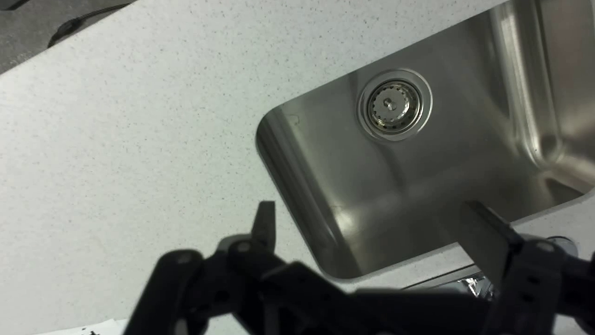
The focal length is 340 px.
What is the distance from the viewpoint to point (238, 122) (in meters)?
0.385

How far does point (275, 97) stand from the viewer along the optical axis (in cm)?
37.5

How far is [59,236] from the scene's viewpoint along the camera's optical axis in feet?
1.451

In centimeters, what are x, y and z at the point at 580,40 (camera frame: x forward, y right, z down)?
(38.5, 31.9, -14.3)

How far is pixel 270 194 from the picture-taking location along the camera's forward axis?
0.420 meters

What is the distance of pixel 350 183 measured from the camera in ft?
1.914

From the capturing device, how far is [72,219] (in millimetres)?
433

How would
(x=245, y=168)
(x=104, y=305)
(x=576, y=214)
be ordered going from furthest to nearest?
(x=104, y=305)
(x=576, y=214)
(x=245, y=168)

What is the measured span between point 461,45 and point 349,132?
204 mm

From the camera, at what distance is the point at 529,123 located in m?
0.523

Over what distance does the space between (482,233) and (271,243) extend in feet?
0.279

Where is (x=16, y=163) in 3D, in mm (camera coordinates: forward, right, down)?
(405, -332, -5)

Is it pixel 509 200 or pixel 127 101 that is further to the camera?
pixel 509 200

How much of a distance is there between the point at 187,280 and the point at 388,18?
33.0cm

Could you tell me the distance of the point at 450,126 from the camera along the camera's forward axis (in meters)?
0.551

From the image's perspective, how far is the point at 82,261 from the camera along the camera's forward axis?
457 mm

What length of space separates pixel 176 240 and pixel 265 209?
0.339 m

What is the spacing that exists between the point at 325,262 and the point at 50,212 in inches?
14.52

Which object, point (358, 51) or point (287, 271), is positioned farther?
point (358, 51)

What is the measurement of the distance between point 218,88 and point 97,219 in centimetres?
23.3

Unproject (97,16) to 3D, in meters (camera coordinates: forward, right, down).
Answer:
(1.198, -0.697, -0.529)

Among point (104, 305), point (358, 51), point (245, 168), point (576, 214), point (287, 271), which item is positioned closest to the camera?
point (287, 271)

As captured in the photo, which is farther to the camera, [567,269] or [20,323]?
[20,323]
